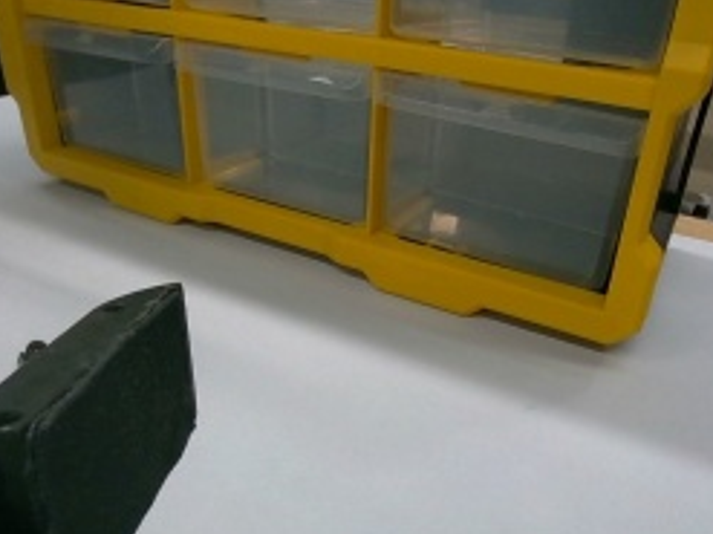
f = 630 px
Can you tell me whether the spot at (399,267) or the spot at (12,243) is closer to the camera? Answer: Between the spot at (399,267) and the spot at (12,243), the lens is nearest to the spot at (399,267).
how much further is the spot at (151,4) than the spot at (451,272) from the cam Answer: The depth of the spot at (151,4) exceeds that of the spot at (451,272) by 51 mm.
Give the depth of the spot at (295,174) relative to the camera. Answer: The camera depth at the spot at (295,174) is 340 mm.
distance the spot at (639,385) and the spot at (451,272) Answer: The vector from the spot at (639,385) to the spot at (451,272) has a length of 95 mm.
